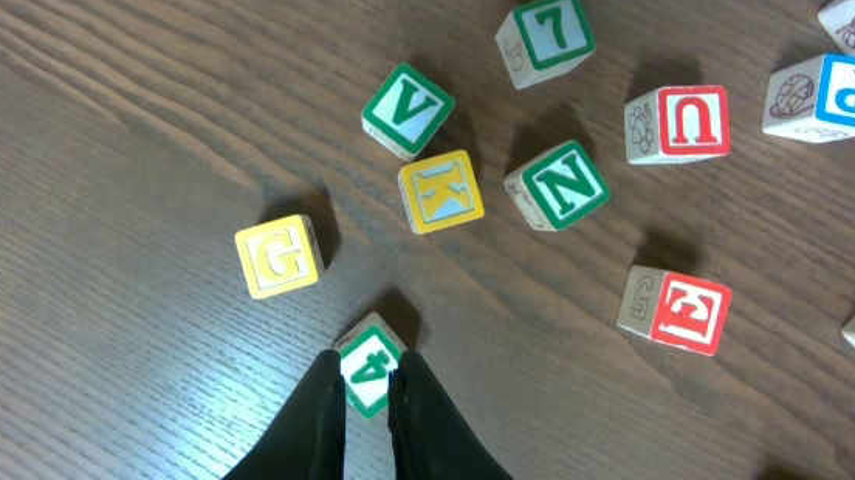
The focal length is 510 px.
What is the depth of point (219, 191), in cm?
24.7
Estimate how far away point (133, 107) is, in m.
0.249
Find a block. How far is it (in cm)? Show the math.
Location: (544, 37)
Opposite edges: (503, 54), (588, 22)
Size in pixels = √((588 - 503)² + (54 - 22)²) = 91 px
Actual size ≈ 3.8 cm
Distance from the camera = focal length · actual size / size in pixels = 510 · 3.8 / 91 = 21.3 cm
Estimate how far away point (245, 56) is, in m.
0.249
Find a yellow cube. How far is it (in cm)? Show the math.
Location: (442, 195)
Opposite edges: (405, 202), (475, 182)
Size in pixels = √((475 - 405)² + (202 - 182)²) = 73 px
Actual size ≈ 3.1 cm
Distance from the camera = focal length · actual size / size in pixels = 510 · 3.1 / 73 = 21.7 cm
